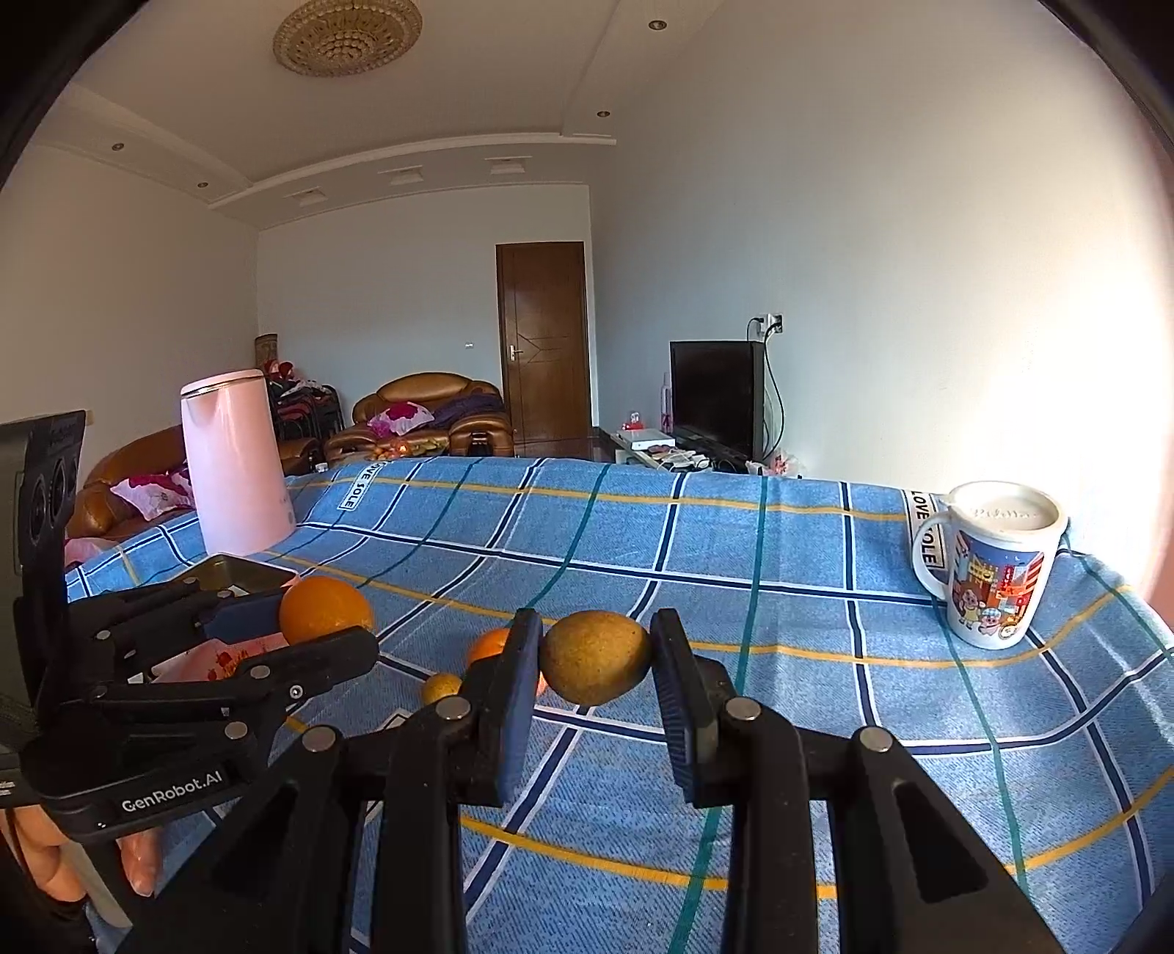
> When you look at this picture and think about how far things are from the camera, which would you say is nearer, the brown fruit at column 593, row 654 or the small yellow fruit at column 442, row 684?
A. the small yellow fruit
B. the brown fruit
B. the brown fruit
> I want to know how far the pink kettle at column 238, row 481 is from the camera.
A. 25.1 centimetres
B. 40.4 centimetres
B. 40.4 centimetres
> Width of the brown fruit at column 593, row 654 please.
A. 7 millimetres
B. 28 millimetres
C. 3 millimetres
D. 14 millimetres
B. 28 millimetres
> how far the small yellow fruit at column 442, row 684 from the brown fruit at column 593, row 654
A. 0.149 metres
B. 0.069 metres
A. 0.149 metres
